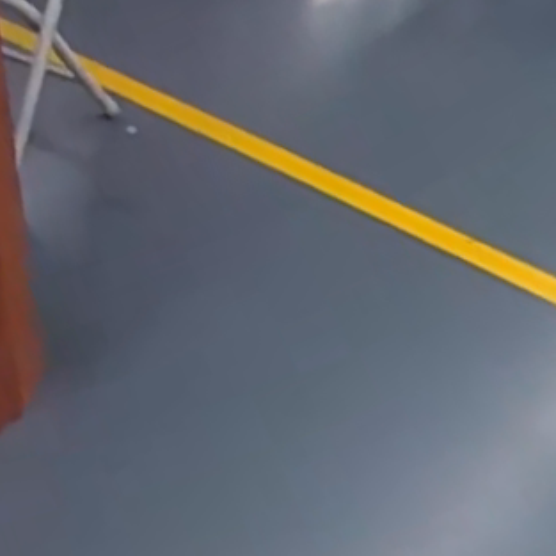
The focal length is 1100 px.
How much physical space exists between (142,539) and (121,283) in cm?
52.4

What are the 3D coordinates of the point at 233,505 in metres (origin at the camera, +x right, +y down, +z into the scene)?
(-0.087, 0.447, 2.147)

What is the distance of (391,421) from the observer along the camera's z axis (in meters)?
2.11

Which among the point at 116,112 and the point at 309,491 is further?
the point at 309,491

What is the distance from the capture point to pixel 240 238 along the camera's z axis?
6.661 ft

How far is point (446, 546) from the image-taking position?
2.08 meters

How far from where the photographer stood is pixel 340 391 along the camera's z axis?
2.13 meters

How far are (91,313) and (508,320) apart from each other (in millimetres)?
757

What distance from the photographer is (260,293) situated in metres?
2.06

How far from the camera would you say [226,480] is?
7.015 ft

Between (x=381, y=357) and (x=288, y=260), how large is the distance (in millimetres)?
262

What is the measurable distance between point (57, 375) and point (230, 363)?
0.33 m

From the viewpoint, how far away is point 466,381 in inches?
81.05

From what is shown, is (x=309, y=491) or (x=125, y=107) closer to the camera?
(x=125, y=107)

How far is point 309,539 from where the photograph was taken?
2166 mm

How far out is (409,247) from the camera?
2.00 m

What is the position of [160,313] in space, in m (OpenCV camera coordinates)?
(-0.221, 0.067, 2.049)

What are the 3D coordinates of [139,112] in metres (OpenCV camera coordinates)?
(-0.254, -0.302, 1.999)

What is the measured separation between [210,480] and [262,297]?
382 millimetres

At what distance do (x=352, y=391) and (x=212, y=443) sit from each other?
0.29 m
